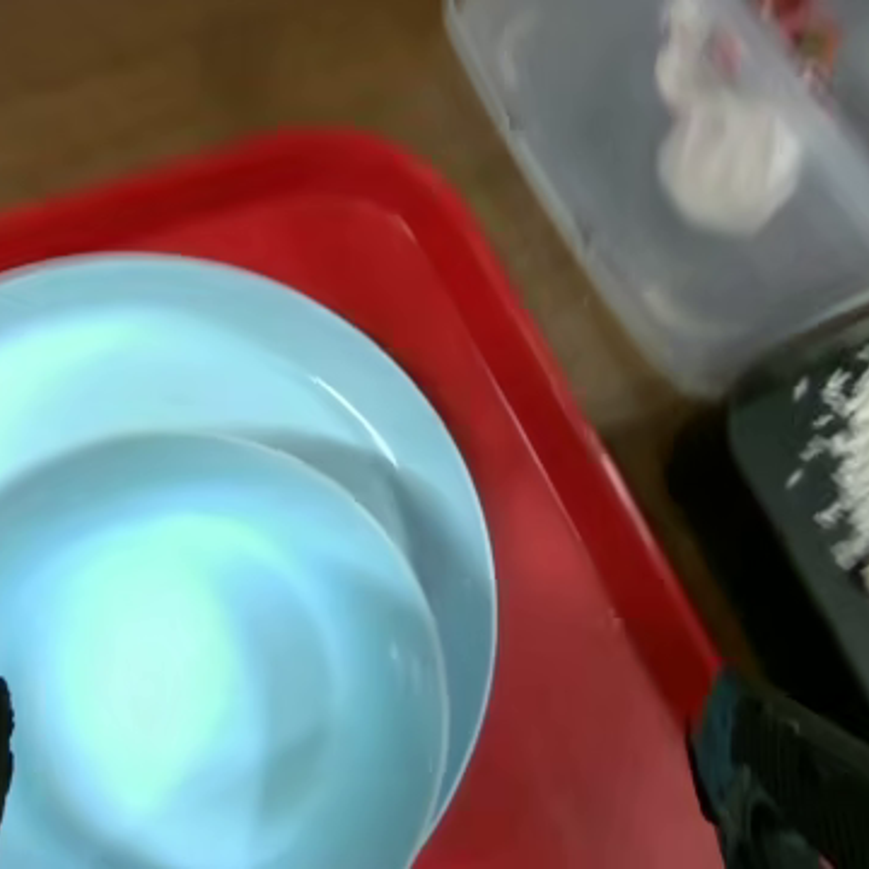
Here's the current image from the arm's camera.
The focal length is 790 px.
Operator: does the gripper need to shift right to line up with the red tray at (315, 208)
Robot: No
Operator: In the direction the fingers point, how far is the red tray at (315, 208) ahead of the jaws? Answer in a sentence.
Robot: The approach depth from the fingertips to the red tray at (315, 208) is about 19.5 cm.
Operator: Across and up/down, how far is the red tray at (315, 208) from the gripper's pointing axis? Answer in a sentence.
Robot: To line the gripper up with the red tray at (315, 208) in its own frame, it should move 1.3 cm to the left and 2.6 cm up.
